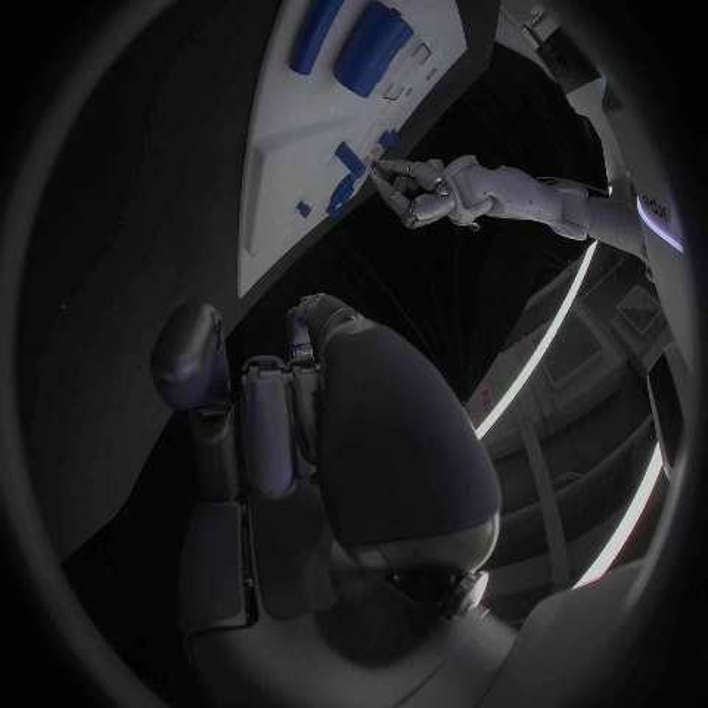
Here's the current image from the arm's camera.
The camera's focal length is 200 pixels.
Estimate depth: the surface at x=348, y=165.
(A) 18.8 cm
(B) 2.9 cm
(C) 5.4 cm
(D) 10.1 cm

(A) 18.8 cm

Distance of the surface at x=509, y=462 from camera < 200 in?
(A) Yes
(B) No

(A) Yes

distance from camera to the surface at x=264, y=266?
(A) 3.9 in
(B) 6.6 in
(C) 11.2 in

(C) 11.2 in

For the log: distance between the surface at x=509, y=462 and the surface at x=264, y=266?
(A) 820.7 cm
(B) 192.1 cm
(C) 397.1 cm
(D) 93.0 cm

(C) 397.1 cm

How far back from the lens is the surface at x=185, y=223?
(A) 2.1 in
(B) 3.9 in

(B) 3.9 in

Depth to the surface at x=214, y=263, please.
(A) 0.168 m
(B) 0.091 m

(A) 0.168 m

